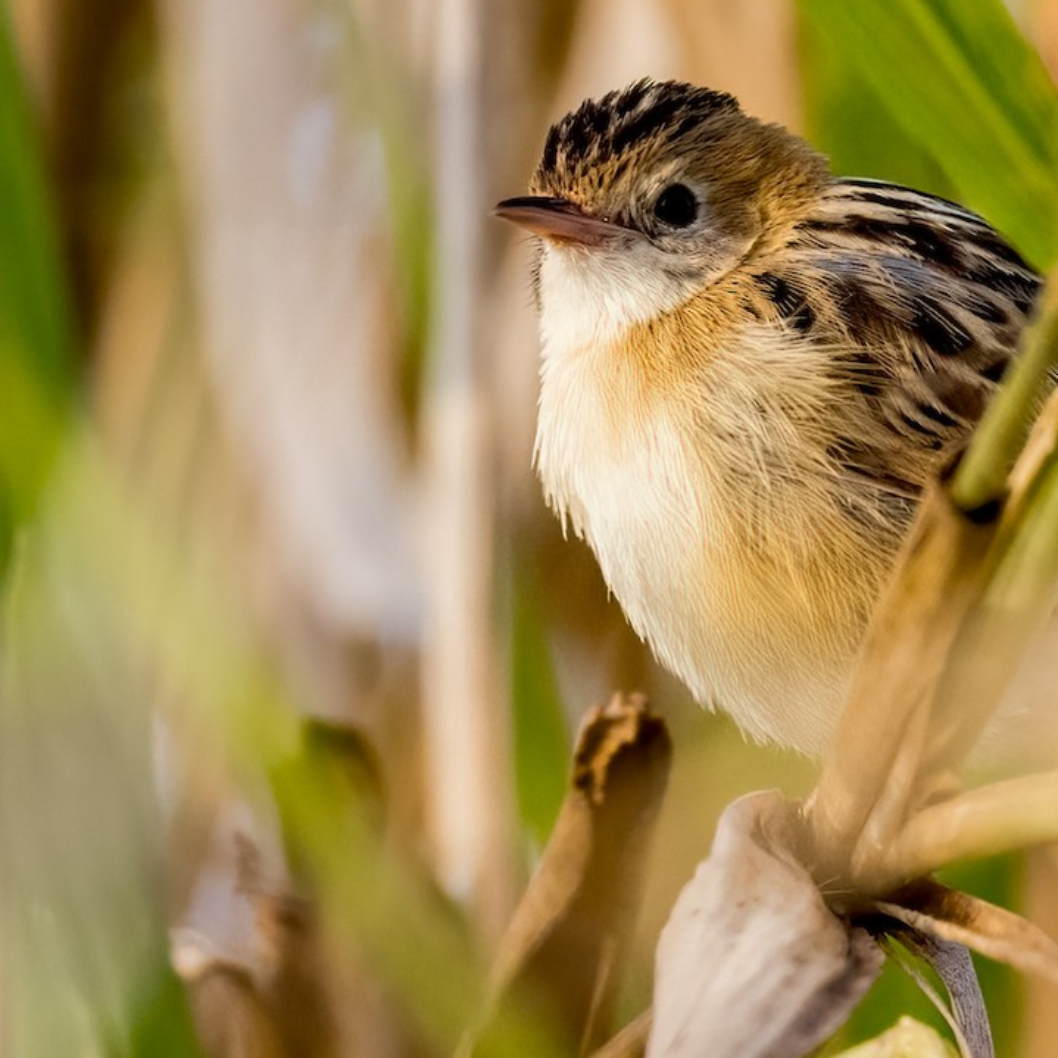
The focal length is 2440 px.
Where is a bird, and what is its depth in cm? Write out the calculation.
Pixel: (749, 381)
Endpoints: (712, 90), (802, 752)
Size in pixels = √((802 − 712)² + (752 − 90)²) = 668 px
Actual size ≈ 5.4 cm
Depth = focal length × actual size ÷ size in pixels = 2440 × 5.4 ÷ 668 = 19.7 cm
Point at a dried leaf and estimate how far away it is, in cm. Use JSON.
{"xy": [1008, 942], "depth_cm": 15.7}
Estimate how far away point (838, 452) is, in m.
0.191
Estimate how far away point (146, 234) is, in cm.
21.9
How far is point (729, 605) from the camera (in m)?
0.191
